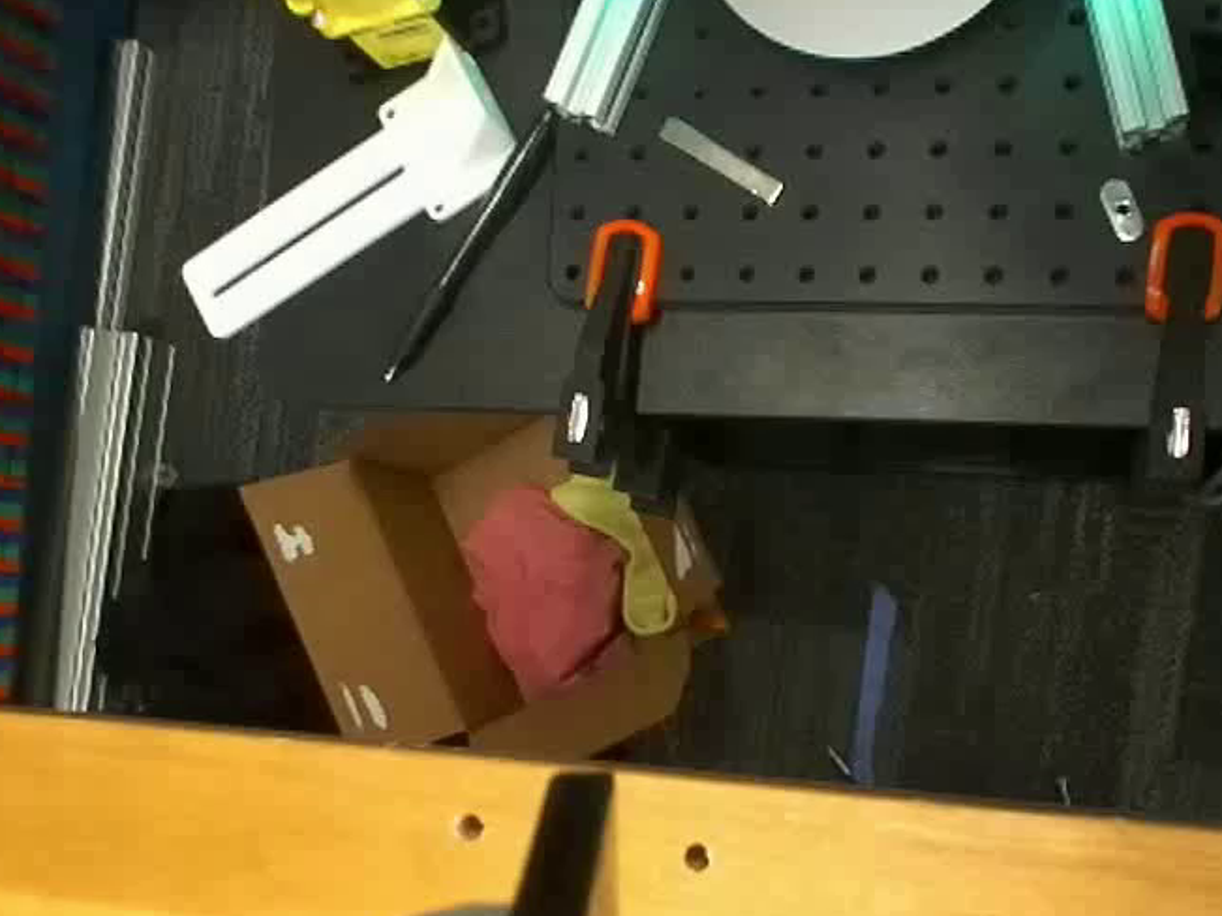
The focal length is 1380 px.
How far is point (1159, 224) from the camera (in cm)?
54.8
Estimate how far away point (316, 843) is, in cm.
49.2
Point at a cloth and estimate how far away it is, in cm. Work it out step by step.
Position in the image: (545, 565)
Opposite edges: (498, 496), (596, 664)
Span in pixels = √((596 − 498)² + (664 − 496)²) = 194 px
Real span ≈ 18.8 cm
Depth = focal length × real span / span in pixels = 1380 × 18.8 / 194 = 133.7 cm
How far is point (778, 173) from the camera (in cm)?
59.3
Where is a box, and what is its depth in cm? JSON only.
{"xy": [361, 519], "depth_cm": 119.4}
